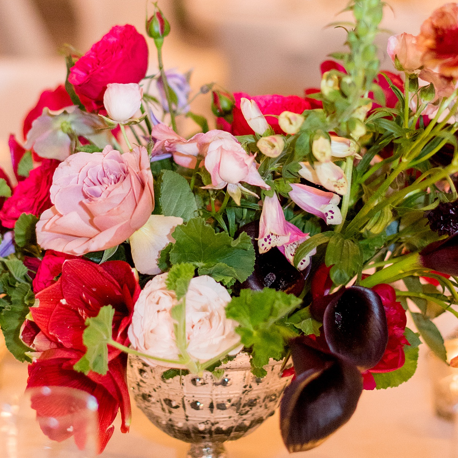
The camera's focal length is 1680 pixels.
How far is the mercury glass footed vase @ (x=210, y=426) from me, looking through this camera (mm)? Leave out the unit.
1270
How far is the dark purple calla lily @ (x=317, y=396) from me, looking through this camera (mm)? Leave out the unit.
1134
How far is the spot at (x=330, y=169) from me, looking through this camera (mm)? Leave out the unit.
1171
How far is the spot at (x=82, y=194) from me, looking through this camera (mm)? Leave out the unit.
1190
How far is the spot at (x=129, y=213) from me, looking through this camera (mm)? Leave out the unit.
1173
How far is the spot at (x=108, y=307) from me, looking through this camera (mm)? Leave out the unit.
1153
